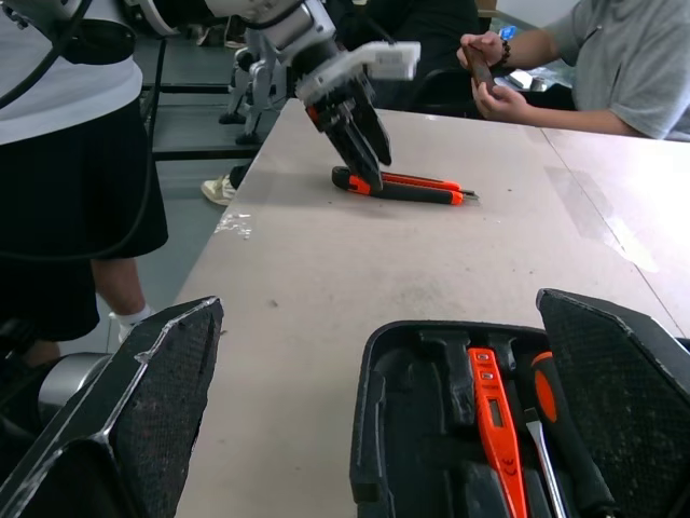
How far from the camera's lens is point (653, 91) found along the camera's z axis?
0.812 meters

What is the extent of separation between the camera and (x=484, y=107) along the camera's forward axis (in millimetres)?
906

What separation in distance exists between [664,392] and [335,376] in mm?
211

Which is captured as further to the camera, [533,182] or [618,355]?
[533,182]

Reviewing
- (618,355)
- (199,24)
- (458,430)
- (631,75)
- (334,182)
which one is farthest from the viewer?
(631,75)

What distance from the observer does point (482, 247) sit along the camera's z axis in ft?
1.217

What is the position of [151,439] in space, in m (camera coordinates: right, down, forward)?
(-0.029, 0.028, 0.065)

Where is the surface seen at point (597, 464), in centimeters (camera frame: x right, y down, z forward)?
(4.7, 3.7, 7.7)

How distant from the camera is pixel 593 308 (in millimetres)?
80

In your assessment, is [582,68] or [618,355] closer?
[618,355]

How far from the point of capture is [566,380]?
9.0 cm

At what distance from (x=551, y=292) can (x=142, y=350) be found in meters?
0.085

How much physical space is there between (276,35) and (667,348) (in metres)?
0.377

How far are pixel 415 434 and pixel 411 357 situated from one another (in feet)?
0.159

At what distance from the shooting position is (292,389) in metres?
0.252

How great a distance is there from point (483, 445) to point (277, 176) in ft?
1.078

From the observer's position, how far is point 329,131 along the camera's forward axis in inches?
14.91

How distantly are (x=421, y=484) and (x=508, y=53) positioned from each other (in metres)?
1.064

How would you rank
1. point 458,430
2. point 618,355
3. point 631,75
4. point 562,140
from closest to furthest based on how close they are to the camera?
point 618,355
point 458,430
point 562,140
point 631,75

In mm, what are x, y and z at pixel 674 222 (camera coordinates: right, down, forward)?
(334, -37, 419)

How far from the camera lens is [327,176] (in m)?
0.455

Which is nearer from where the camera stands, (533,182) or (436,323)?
(436,323)

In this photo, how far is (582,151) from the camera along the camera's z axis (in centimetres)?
55.2
